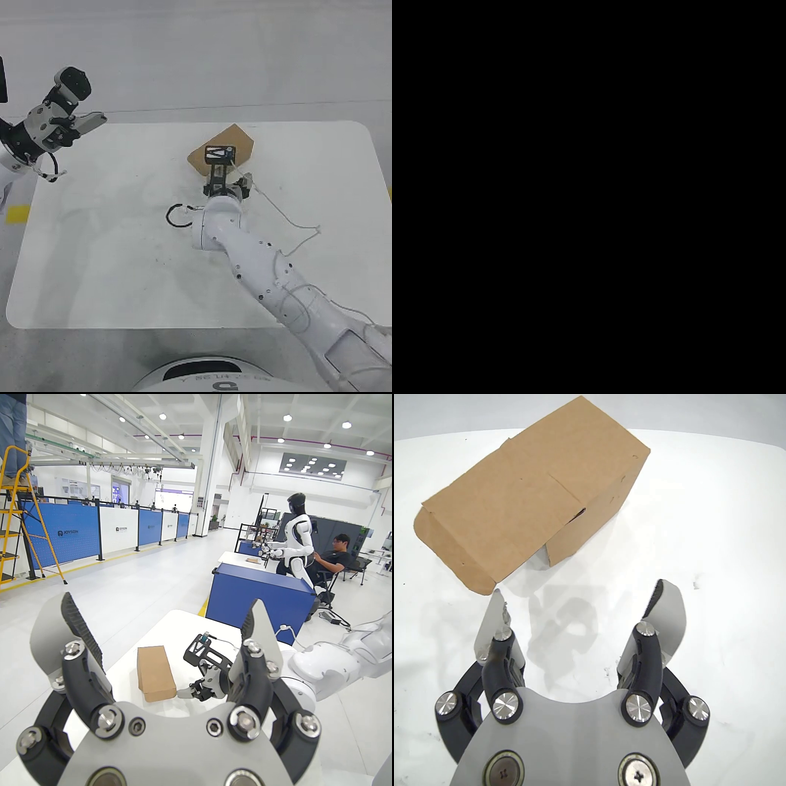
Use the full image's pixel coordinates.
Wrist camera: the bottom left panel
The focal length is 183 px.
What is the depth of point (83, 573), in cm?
306.3
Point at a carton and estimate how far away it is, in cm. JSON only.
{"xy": [155, 671], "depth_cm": 47.6}
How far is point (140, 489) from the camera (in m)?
6.47
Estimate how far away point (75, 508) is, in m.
3.01
